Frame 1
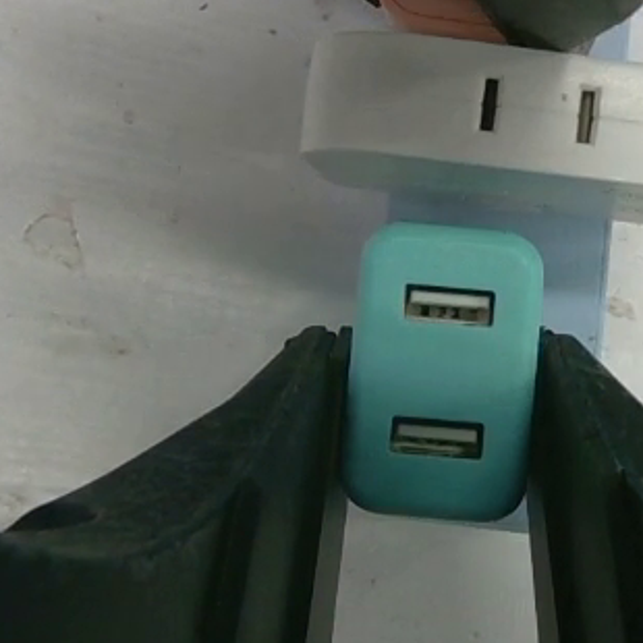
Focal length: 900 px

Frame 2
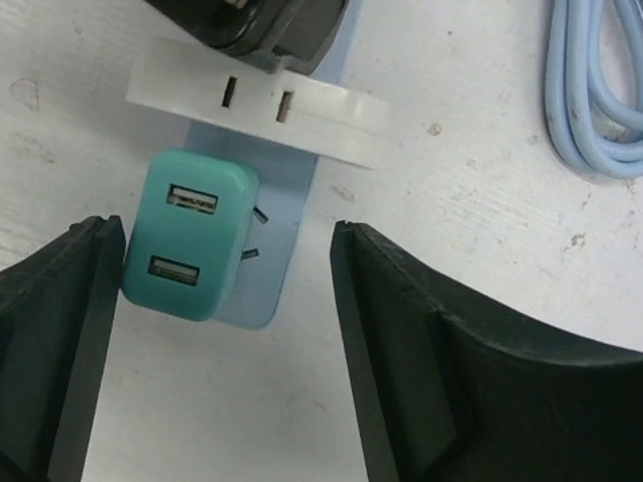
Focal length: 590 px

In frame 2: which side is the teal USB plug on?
left
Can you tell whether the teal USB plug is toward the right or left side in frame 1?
right
